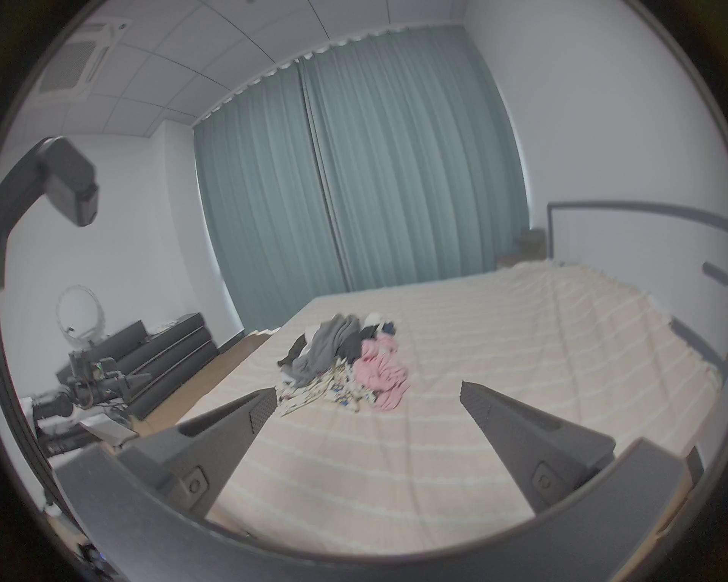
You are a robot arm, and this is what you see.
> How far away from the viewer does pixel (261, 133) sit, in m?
about 1.480 m
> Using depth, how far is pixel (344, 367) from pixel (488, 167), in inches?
about 71.7 in
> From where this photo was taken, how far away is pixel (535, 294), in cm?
about 75.9 cm
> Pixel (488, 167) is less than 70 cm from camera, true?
no
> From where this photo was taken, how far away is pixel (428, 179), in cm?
about 140.3 cm
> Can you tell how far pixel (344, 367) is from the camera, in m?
about 0.659 m
